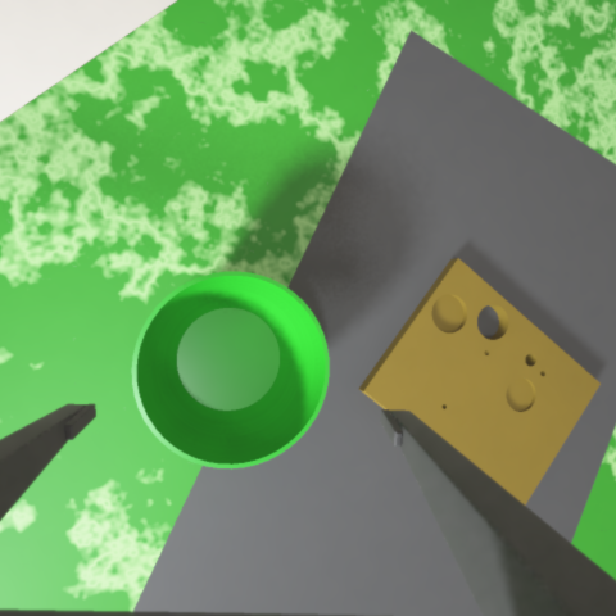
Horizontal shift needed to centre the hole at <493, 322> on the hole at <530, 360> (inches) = 2.0in
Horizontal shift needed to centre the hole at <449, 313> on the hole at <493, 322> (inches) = 1.7in
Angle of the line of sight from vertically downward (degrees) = 15°
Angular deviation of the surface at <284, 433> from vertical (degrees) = 11°
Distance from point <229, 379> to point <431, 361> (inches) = 6.8in
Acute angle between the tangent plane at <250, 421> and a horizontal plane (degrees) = 65°
